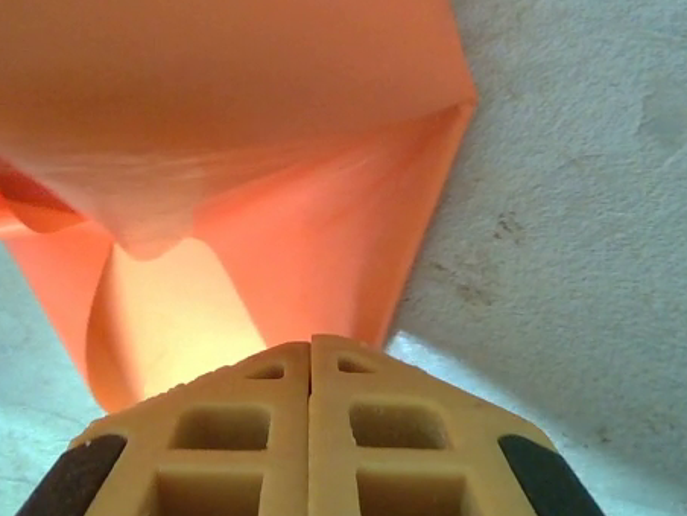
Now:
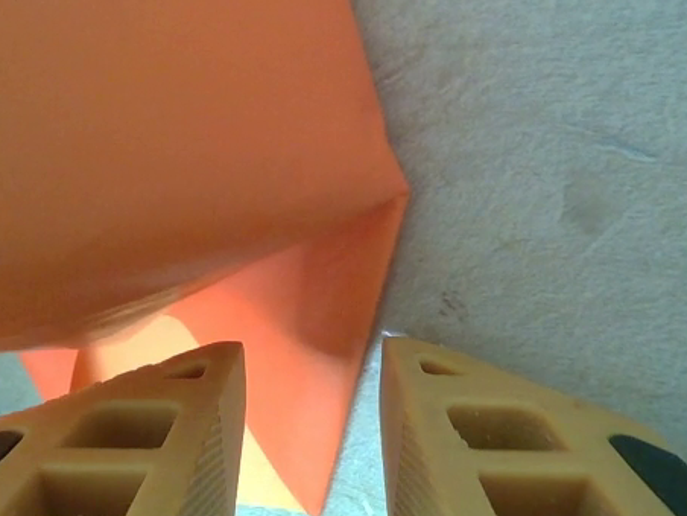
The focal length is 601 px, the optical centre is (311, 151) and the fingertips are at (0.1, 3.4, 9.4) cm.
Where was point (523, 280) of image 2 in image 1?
[590, 199]
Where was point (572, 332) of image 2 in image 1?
[639, 253]
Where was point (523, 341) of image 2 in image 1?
[584, 264]
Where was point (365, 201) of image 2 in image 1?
[432, 102]
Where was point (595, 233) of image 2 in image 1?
[673, 146]
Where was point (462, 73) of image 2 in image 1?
out of view
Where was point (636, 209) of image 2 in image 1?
out of view
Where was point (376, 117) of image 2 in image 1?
[448, 20]
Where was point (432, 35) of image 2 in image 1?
out of view
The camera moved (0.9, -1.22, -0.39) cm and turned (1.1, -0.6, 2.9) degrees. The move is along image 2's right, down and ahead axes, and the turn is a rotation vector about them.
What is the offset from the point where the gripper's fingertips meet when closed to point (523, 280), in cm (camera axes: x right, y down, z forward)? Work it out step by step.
Match in image 1: (590, 199)
Lens distortion: small
Without the rotation = (590, 199) rotated by (-1.1, 0.6, -2.9) degrees = (600, 196)
Shift in y = 196 - 280 = -84 px
Pixels from centre = 196 - 151 = 45 px
Depth = (focal length * move down - pixels from centre * move ahead) / shift = (601 * (-1.22) - 45 * (-0.39)) / (-84) = (-733.22 - (-17.55)) / (-84) = -715.67 / (-84) = 8.5 cm
Right of the camera = (x - centre x) * depth / focal length = (523 - 311) * 8.5 / 601 = 3.0 cm
Down from the camera = (y - centre y) * depth / focal length = (280 - 151) * 8.5 / 601 = 1.8 cm
Offset = (right, down, depth) - fingertips = (3.0, 1.8, 8.5) - (0.1, 3.4, 9.4) = (2.9, -1.6, -0.9) cm
Between the fingers? maybe
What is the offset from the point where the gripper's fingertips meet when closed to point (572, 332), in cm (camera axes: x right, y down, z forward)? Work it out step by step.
Match in image 1: (639, 253)
Lens distortion: small
Without the rotation = (639, 253) rotated by (-1.1, 0.6, -2.9) degrees = (653, 248)
Shift in y = 248 - 332 = -84 px
Pixels from centre = 248 - 151 = 97 px
Depth = (focal length * move down - pixels from centre * move ahead) / shift = (601 * (-1.22) - 97 * (-0.39)) / (-84) = (-733.22 - (-37.83)) / (-84) = -695.39 / (-84) = 8.3 cm
Right of the camera = (x - centre x) * depth / focal length = (572 - 311) * 8.3 / 601 = 3.6 cm
Down from the camera = (y - centre y) * depth / focal length = (332 - 151) * 8.3 / 601 = 2.5 cm
Offset = (right, down, depth) - fingertips = (3.6, 2.5, 8.3) - (0.1, 3.4, 9.4) = (3.5, -0.9, -1.1) cm
Between the fingers? maybe
